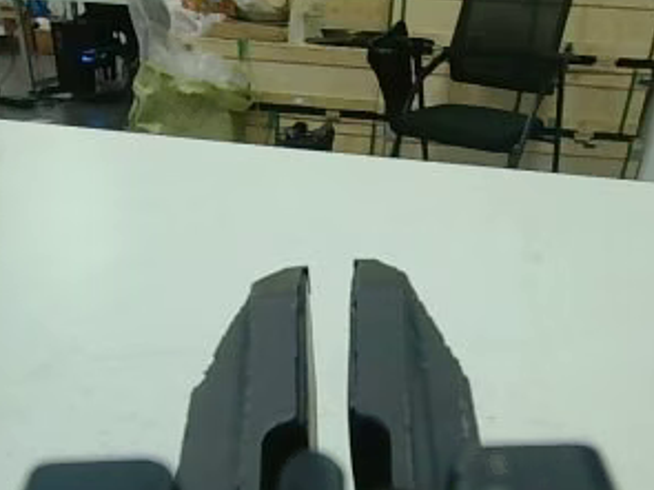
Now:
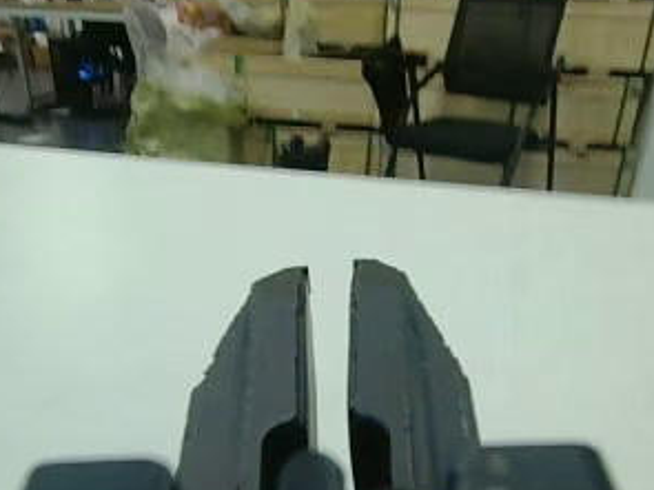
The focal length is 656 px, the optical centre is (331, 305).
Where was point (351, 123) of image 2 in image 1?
[355, 109]
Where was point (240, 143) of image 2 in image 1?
[243, 128]
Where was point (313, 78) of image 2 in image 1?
[317, 65]
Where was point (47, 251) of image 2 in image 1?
[46, 228]
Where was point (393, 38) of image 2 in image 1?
[399, 25]
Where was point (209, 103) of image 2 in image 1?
[212, 87]
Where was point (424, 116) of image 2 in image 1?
[429, 103]
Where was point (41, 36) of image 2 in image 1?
[43, 19]
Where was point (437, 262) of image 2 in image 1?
[443, 245]
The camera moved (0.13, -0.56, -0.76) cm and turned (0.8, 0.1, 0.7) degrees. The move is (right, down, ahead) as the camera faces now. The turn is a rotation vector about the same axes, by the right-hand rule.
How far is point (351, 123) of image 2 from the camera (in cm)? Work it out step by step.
In image 1: (355, 109)
Lens distortion: small
With the camera's turn undone = (355, 109) rotated by (-0.8, -0.1, -0.7) degrees = (351, 119)
Shift in y = 119 - 123 = -4 px, too small to triangulate
Depth ~ 259.3 cm
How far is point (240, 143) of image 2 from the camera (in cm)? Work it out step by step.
In image 1: (243, 128)
Lens distortion: small
With the camera's turn undone = (243, 128) rotated by (-0.8, -0.1, -0.7) degrees = (240, 139)
Shift in y = 139 - 143 = -4 px, too small to triangulate
Depth ~ 262.7 cm
